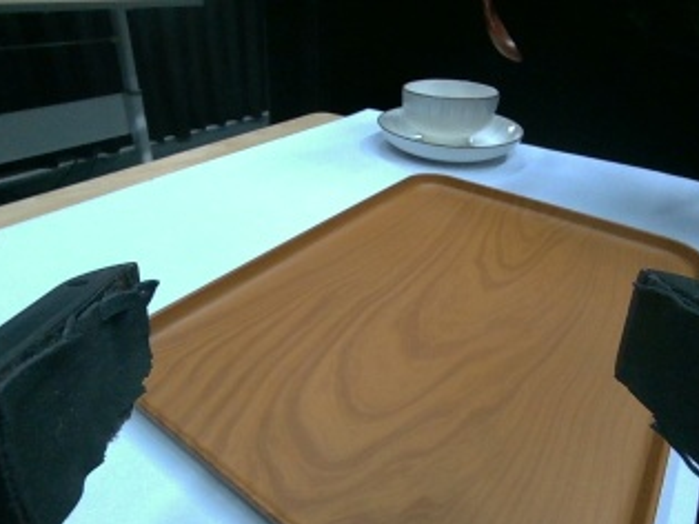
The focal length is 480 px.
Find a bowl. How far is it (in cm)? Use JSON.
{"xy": [449, 107], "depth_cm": 54.8}
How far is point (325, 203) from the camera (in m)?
0.468
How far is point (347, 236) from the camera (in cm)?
40.5
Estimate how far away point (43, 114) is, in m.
1.609
